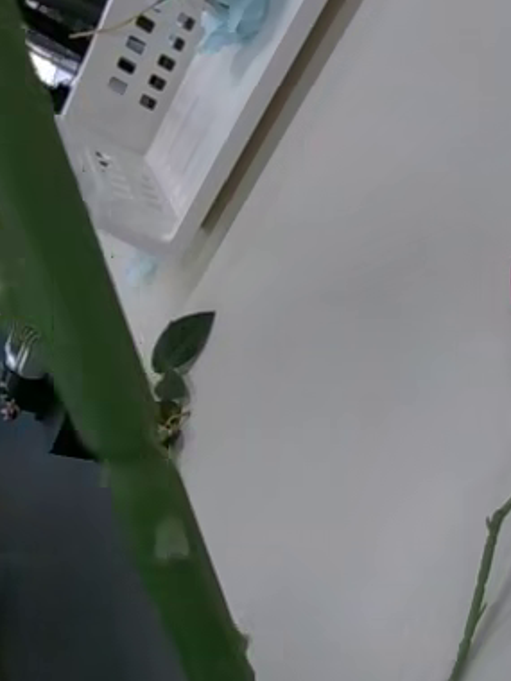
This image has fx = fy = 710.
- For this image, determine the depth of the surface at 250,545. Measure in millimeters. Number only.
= 555
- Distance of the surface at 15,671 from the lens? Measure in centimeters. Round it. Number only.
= 279
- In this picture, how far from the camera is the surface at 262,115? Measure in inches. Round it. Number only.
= 28
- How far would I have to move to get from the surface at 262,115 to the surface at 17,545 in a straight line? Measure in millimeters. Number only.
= 2846
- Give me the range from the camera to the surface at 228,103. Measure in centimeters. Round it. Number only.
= 77
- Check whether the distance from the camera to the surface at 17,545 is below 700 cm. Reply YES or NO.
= YES
